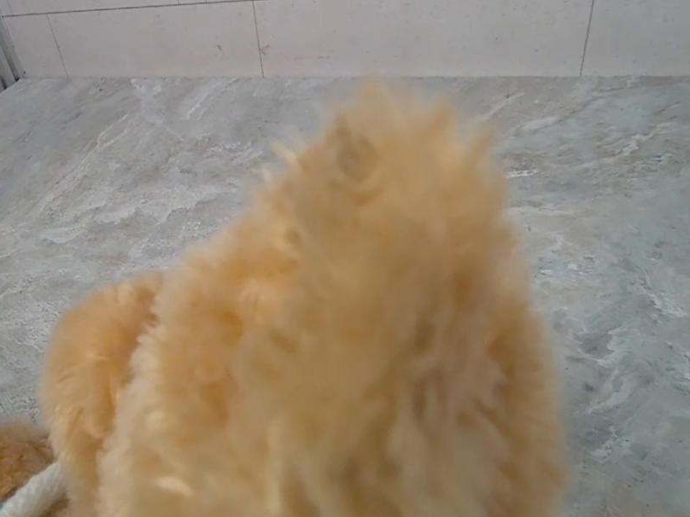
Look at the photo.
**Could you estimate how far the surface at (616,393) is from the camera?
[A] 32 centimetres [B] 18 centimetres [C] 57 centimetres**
[A]

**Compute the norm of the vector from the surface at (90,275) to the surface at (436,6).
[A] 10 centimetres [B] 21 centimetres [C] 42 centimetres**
[C]

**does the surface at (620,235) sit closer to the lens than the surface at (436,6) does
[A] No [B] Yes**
[B]

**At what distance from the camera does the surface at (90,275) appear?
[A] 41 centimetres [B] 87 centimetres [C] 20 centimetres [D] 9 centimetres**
[A]

